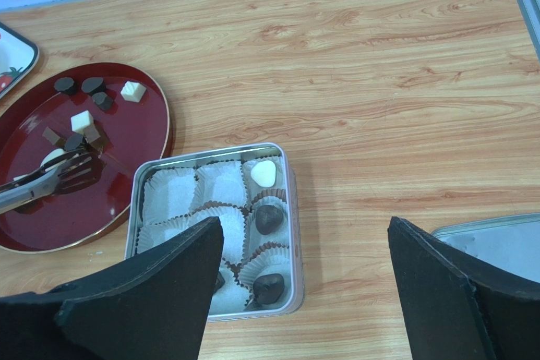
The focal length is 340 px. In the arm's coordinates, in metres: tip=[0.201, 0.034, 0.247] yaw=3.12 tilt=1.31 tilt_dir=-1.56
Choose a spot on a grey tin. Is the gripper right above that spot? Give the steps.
Grey tin: at (250, 152)
Going straight down, the gripper lands at: (336, 291)
Offset right in the picture ≈ -0.093 m
Offset up in the picture ≈ 0.157 m
Picture right, in the arm's axes = (cos(yaw), sin(yaw)) = (cos(3.12), sin(3.12)) = (-1.000, 0.022)
Picture up, in the arm's axes = (-sin(yaw), cos(yaw)) = (-0.022, -1.000)
Move = offset right * picture right + offset up * picture up = -0.093 * (-1.000, 0.022) + 0.157 * (-0.022, -1.000) = (0.090, -0.159) m
Goal = tip + move = (0.201, 0.034) + (0.090, -0.159) = (0.291, -0.125) m
Distance to move = sqrt(0.090^2 + (-0.159)^2) = 0.183 m
Lined up (within 0.02 m)? 0.183 >= 0.02, so no
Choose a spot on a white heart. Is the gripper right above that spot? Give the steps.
White heart: at (264, 170)
Going straight down, the gripper lands at: (336, 291)
Offset right in the picture ≈ -0.079 m
Offset up in the picture ≈ 0.138 m
Picture right, in the arm's axes = (cos(yaw), sin(yaw)) = (cos(3.12), sin(3.12)) = (-1.000, 0.022)
Picture up, in the arm's axes = (-sin(yaw), cos(yaw)) = (-0.022, -1.000)
Move = offset right * picture right + offset up * picture up = -0.079 * (-1.000, 0.022) + 0.138 * (-0.022, -1.000) = (0.076, -0.140) m
Goal = tip + move = (0.201, 0.034) + (0.076, -0.140) = (0.277, -0.106) m
Distance to move = sqrt(0.076^2 + (-0.140)^2) = 0.159 m
Lined up (within 0.02 m)? 0.159 >= 0.02, so no
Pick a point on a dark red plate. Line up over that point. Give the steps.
Dark red plate: at (76, 217)
Going straight down, the gripper lands at: (336, 291)
Offset right in the picture ≈ -0.342 m
Offset up in the picture ≈ 0.102 m
Picture right, in the arm's axes = (cos(yaw), sin(yaw)) = (cos(3.12), sin(3.12)) = (-1.000, 0.022)
Picture up, in the arm's axes = (-sin(yaw), cos(yaw)) = (-0.022, -1.000)
Move = offset right * picture right + offset up * picture up = -0.342 * (-1.000, 0.022) + 0.102 * (-0.022, -1.000) = (0.340, -0.110) m
Goal = tip + move = (0.201, 0.034) + (0.340, -0.110) = (0.541, -0.076) m
Distance to move = sqrt(0.340^2 + (-0.110)^2) = 0.357 m
Already lined up (within 0.02 m)? 0.357 >= 0.02, so no
